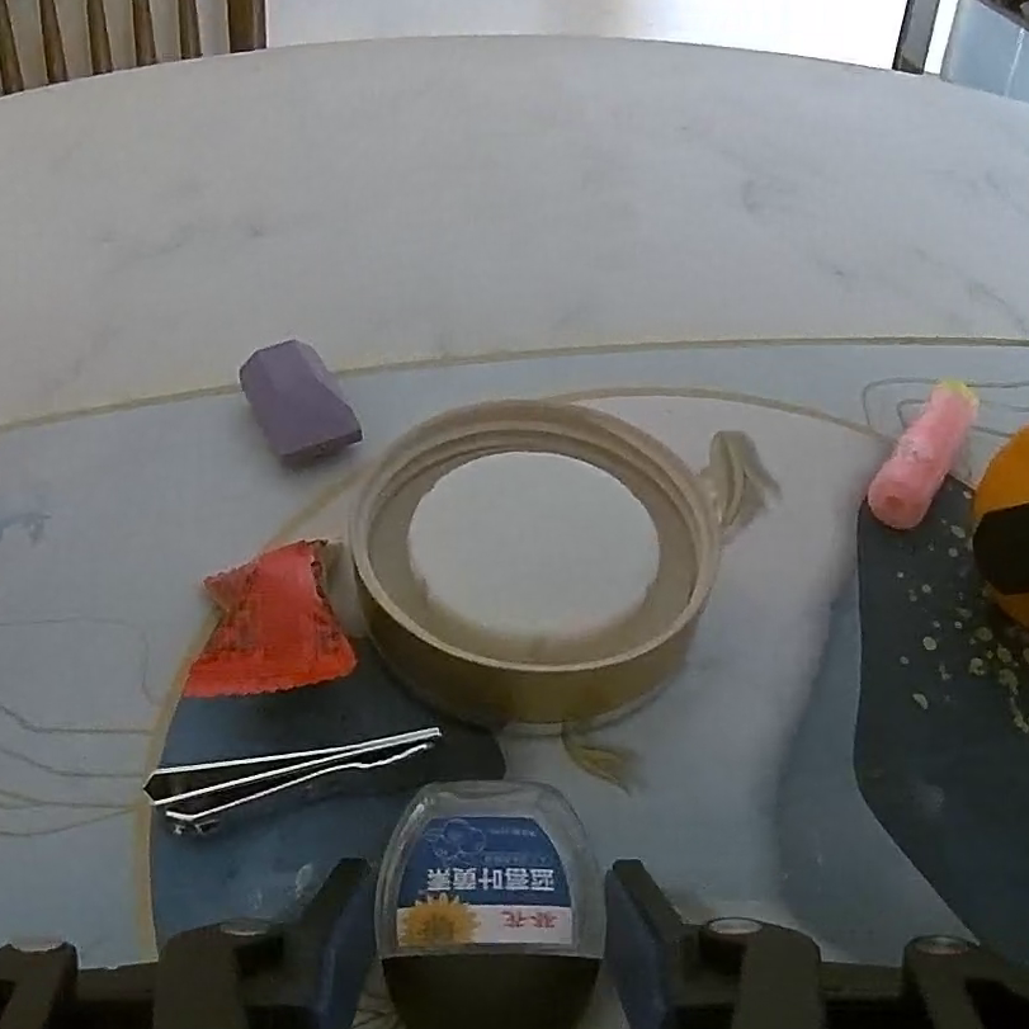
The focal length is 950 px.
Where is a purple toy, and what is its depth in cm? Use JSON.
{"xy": [305, 414], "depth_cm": 23.0}
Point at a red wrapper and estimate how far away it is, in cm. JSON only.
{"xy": [277, 637], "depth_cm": 17.8}
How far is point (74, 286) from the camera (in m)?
0.286
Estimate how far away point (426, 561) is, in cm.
19.2
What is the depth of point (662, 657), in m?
0.187
